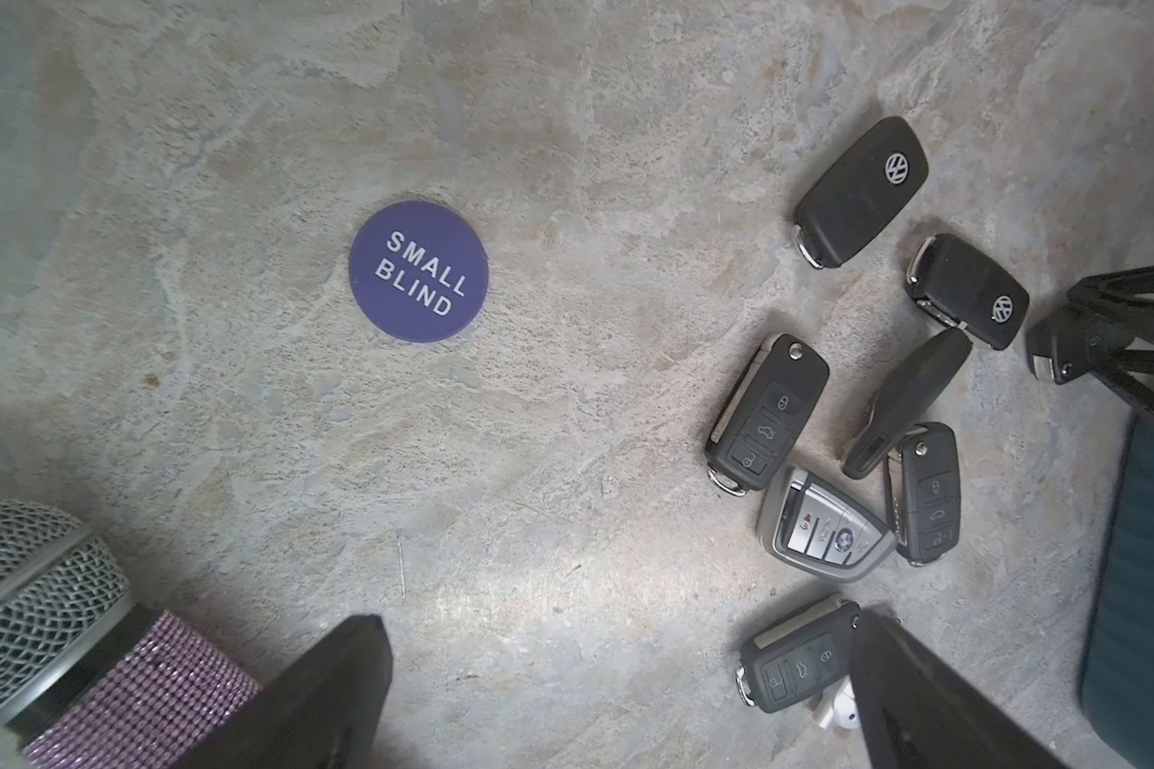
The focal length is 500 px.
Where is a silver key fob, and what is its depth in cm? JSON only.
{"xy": [817, 528], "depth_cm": 22.9}
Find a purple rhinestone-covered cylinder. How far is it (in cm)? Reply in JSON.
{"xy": [174, 687], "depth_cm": 14.8}
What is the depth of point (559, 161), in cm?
19.0
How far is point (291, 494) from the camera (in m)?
0.179
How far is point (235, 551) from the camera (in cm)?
17.7
